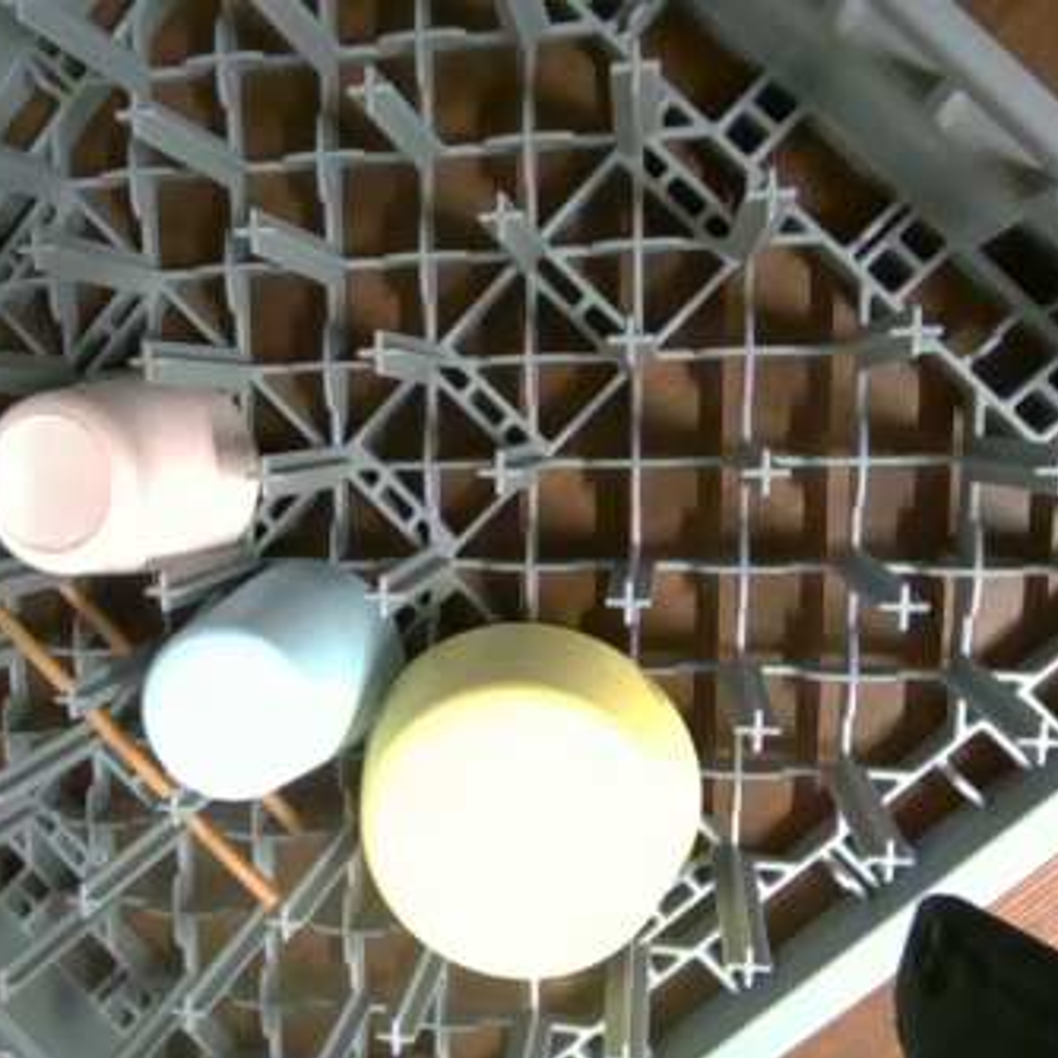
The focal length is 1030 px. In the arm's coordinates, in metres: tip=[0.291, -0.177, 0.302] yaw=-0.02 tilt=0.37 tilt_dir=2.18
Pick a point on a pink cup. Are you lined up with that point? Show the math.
Pink cup: pixel (115, 460)
Spot straight below the gripper: (593, 561)
Offset right in the image: about -0.140 m
Offset up in the image: about 0.038 m
Image right, in the arm's axes = (cos(yaw), sin(yaw)) = (cos(-0.02), sin(-0.02)) = (1.000, -0.020)
Image up, in the arm's axes = (-sin(yaw), cos(yaw)) = (0.020, 1.000)
Move = offset right * image right + offset up * image up = -0.140 * (1.000, -0.020) + 0.038 * (0.020, 1.000) = (-0.139, 0.041) m
Goal = tip + move = (0.291, -0.177) + (-0.139, 0.041) = (0.152, -0.136) m
Distance to move = sqrt((-0.139)^2 + 0.041^2) = 0.145 m
Lined up (within 0.02 m)? 0.145 >= 0.02, so no
